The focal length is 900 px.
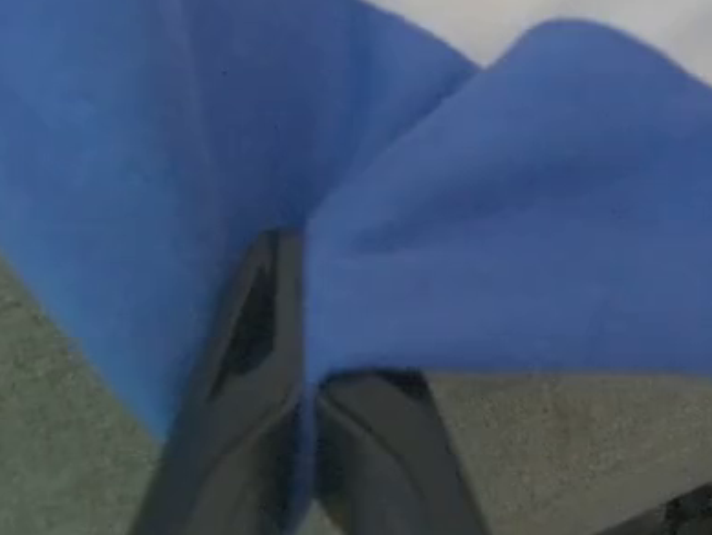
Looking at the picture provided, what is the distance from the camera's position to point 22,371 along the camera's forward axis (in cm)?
13.0

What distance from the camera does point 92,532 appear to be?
136mm

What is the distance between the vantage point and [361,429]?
0.256 ft

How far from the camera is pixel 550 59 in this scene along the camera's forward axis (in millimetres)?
137

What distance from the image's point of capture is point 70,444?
5.25 inches

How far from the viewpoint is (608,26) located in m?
0.144
